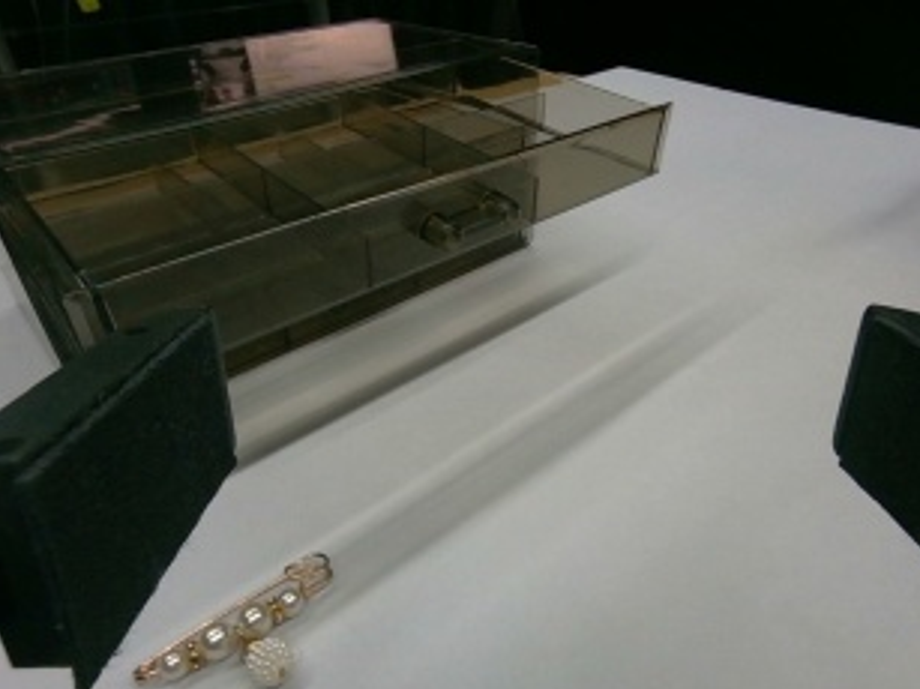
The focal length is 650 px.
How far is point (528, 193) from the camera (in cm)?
22.8
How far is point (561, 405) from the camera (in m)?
0.258
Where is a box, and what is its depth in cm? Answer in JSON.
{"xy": [367, 181], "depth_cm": 26.5}
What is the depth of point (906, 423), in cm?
7.8
